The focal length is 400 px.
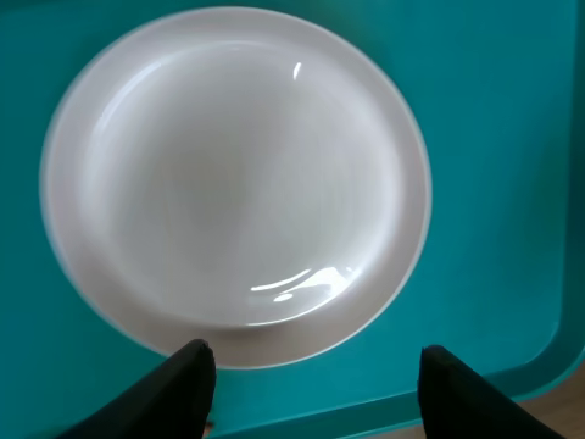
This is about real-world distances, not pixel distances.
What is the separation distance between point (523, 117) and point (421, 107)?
5.9 cm

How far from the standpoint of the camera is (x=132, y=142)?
198 millimetres

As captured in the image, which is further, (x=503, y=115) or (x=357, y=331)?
(x=357, y=331)

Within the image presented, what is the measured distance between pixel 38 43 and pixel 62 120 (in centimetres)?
3.5

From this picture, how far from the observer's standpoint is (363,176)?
21.1 cm

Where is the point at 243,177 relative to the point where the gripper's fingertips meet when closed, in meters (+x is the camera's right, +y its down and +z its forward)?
(-0.031, -0.056, 0.114)

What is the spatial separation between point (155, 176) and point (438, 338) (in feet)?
0.660

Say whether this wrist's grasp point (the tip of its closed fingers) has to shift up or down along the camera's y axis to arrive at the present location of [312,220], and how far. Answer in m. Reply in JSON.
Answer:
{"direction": "up", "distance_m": 0.034}

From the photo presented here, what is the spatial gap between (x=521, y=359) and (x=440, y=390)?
24.0 centimetres

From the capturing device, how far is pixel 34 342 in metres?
0.241

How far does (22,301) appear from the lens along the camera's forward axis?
232 mm

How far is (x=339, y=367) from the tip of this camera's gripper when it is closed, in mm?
180

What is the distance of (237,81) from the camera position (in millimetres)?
192

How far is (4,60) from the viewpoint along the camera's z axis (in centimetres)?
18.7

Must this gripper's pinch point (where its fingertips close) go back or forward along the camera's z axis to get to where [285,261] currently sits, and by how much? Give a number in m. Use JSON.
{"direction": "forward", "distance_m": 0.133}

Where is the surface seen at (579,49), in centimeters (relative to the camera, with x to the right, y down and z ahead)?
(14.8, -8.8, 19.3)

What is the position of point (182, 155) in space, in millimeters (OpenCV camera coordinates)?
(-55, -32, 203)

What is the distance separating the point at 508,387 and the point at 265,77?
0.262 metres

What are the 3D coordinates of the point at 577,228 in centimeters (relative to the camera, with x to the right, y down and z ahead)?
(17.3, 0.6, 22.8)

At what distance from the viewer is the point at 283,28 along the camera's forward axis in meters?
0.181

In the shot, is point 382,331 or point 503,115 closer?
point 503,115

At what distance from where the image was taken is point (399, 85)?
0.198 metres

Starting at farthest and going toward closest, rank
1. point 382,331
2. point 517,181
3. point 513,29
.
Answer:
point 382,331, point 517,181, point 513,29

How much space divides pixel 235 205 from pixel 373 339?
126 mm

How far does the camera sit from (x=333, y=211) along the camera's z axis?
21.9 cm

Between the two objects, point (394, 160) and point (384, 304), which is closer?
point (394, 160)

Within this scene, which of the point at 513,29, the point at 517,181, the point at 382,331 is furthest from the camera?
the point at 382,331
